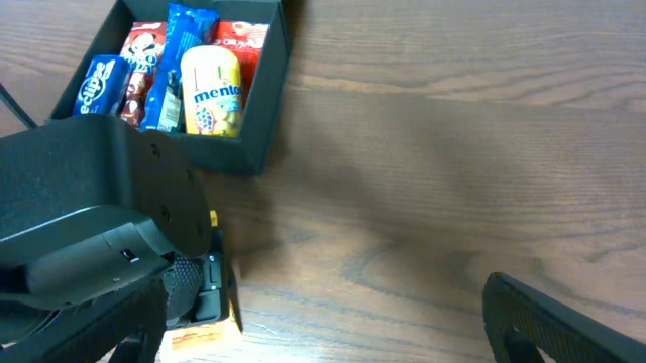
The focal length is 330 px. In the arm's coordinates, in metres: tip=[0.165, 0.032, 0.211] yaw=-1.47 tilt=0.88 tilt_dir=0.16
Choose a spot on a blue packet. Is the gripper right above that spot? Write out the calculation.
Blue packet: pixel (99, 97)
Spot straight below the gripper: (337, 325)
Gap right in the image ≈ -0.234 m
Gap up in the image ≈ 0.206 m
Image right, in the arm's axes = (cos(yaw), sin(yaw)) = (cos(-1.47), sin(-1.47)) = (0.101, -0.995)
Image up, in the arm's axes = (-sin(yaw), cos(yaw)) = (0.995, 0.101)
Move = gap right × image right + gap up × image up = -0.234 × (0.101, -0.995) + 0.206 × (0.995, 0.101) = (0.181, 0.254) m
Target = tip + move = (0.165, 0.032) + (0.181, 0.254) = (0.346, 0.286) m
Distance to move = √(0.181² + 0.254²) = 0.312 m
Lined up (within 0.02 m)? 0.312 ≥ 0.02, so no
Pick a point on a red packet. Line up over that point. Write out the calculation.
Red packet: pixel (240, 35)
Spot straight below the gripper: (337, 325)
Gap right in the image ≈ -0.107 m
Gap up in the image ≈ 0.309 m
Image right, in the arm's axes = (cos(yaw), sin(yaw)) = (cos(-1.47), sin(-1.47)) = (0.101, -0.995)
Image up, in the arm's axes = (-sin(yaw), cos(yaw)) = (0.995, 0.101)
Move = gap right × image right + gap up × image up = -0.107 × (0.101, -0.995) + 0.309 × (0.995, 0.101) = (0.297, 0.138) m
Target = tip + move = (0.165, 0.032) + (0.297, 0.138) = (0.462, 0.170) m
Distance to move = √(0.297² + 0.138²) = 0.327 m
Lined up before moving (within 0.02 m)? 0.327 ≥ 0.02, so no
